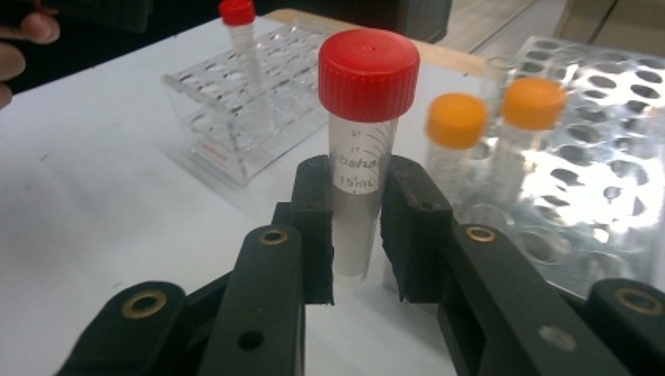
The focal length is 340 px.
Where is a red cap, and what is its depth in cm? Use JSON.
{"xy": [367, 57], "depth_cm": 6.6}
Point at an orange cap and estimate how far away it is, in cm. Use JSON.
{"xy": [534, 102], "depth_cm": 12.3}
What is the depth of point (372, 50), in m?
0.067
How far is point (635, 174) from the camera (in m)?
0.170
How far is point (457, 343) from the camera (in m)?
0.073
